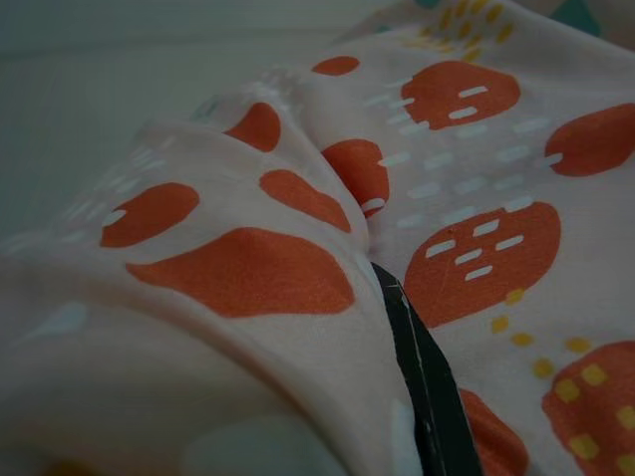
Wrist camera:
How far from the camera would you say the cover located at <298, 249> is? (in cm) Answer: 6.8
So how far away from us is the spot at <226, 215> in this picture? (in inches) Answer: 2.9
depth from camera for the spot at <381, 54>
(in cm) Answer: 13.7
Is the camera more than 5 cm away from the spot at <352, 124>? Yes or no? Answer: Yes
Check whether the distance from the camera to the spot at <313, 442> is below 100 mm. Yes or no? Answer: Yes
